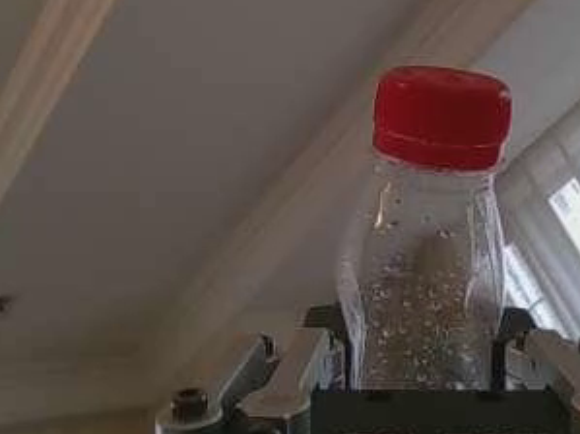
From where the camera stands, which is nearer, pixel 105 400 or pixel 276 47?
pixel 276 47

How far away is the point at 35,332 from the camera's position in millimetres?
3095

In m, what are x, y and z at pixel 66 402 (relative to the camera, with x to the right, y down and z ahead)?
(-0.893, 0.745, 3.273)

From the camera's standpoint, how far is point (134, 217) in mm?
2692

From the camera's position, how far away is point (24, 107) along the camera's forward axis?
2114 millimetres

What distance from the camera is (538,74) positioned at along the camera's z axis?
2.40 meters

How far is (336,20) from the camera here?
2.20 meters

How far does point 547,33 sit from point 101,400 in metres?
2.35

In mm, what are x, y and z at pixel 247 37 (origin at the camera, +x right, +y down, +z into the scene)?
(-118, -509, 2138)

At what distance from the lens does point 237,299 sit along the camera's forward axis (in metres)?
3.03

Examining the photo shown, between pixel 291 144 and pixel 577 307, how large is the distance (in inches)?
49.53

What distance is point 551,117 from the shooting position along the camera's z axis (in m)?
2.71

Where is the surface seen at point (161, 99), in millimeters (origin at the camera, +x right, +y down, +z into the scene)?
(-365, -343, 2234)

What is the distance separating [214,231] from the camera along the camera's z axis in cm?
296.9

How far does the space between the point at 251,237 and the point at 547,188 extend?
1.19 metres

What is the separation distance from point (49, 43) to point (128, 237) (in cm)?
95.9

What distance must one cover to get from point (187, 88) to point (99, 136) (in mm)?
290

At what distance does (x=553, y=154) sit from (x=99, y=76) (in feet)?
5.88

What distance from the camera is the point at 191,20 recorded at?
2.01m
